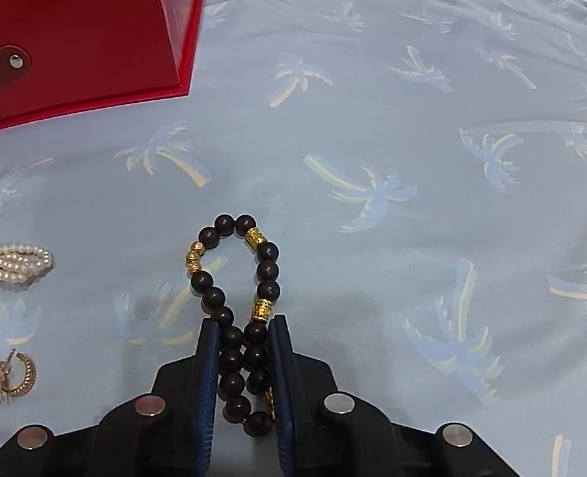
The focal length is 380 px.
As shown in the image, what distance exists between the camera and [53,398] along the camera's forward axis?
110mm

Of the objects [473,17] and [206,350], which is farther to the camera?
[473,17]

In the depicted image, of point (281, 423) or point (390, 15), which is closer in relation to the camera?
point (281, 423)

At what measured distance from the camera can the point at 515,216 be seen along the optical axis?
0.163 m

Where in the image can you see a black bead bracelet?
[236,290]

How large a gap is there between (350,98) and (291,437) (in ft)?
0.606

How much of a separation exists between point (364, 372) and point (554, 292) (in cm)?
9.4

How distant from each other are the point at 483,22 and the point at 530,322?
0.291 metres

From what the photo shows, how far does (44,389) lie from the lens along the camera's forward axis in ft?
0.366

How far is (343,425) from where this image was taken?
0.071 meters

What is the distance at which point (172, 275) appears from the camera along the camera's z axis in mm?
141

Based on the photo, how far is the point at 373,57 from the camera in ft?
0.777

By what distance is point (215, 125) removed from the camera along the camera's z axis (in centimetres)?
19.2

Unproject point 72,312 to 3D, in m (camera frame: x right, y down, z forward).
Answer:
(-0.085, 0.029, 0.130)

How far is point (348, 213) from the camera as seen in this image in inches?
6.33

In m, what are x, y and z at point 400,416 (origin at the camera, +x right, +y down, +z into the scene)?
(0.036, 0.057, 0.114)

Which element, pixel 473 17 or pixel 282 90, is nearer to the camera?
pixel 282 90

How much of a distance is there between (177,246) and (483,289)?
12.4cm
